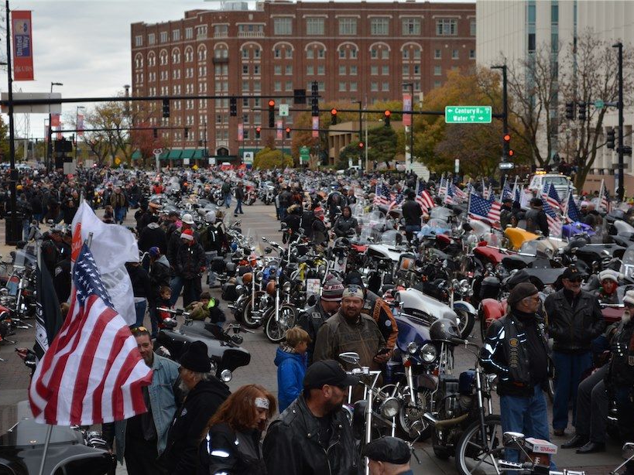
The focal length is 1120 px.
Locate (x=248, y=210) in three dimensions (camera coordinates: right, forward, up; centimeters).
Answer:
(-378, 6136, 151)

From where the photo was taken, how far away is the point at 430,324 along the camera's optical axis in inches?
512

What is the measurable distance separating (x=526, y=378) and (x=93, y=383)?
3444mm

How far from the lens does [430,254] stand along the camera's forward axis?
21.1 metres

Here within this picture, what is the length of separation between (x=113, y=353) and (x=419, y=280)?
13.1 metres

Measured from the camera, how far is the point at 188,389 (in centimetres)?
699

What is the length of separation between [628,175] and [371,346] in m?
66.4

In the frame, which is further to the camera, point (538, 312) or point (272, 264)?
point (272, 264)

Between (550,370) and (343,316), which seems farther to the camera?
(550,370)

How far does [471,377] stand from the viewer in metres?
9.37

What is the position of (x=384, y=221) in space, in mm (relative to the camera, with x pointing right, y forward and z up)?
(1646, 27327, 388)

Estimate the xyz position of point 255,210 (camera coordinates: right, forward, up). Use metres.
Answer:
(-3.33, 60.23, 1.44)

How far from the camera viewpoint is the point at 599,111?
74.4 meters

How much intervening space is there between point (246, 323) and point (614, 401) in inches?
353

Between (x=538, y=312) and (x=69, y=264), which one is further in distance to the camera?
(x=69, y=264)

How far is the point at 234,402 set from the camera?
575 cm

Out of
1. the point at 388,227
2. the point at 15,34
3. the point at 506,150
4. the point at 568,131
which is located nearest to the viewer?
the point at 388,227

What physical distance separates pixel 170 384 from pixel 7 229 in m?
29.9

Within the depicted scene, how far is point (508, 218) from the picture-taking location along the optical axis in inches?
1187

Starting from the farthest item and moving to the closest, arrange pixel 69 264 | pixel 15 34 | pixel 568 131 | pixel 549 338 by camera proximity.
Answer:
pixel 568 131 > pixel 15 34 > pixel 69 264 > pixel 549 338

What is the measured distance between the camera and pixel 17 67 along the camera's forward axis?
1435 inches

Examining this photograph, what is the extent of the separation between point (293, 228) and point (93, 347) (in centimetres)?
2222

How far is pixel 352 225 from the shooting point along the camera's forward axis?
2693 cm
